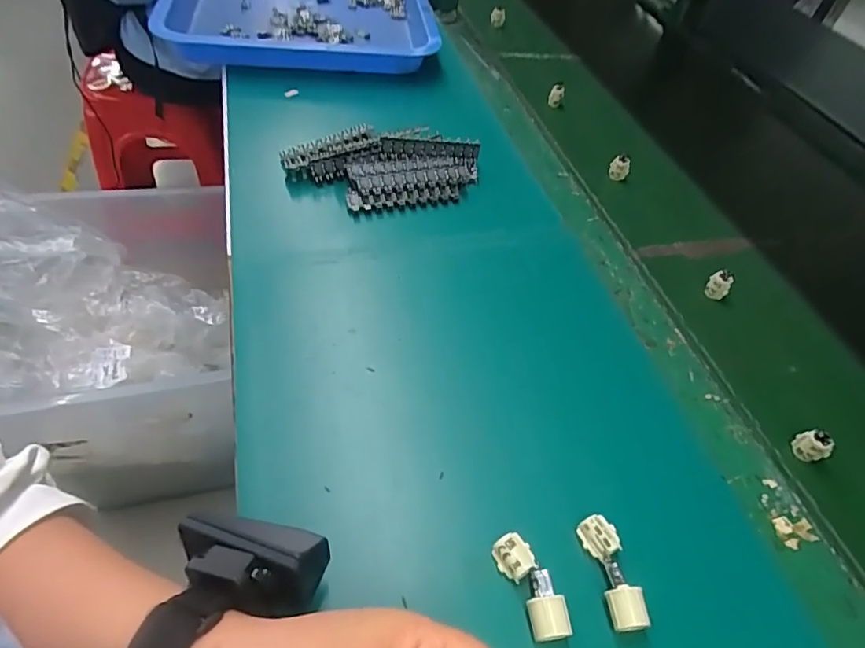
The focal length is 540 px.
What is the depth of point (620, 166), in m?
0.571
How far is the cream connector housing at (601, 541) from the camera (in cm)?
31.1
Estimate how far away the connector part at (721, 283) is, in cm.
47.2
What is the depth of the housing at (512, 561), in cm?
30.1
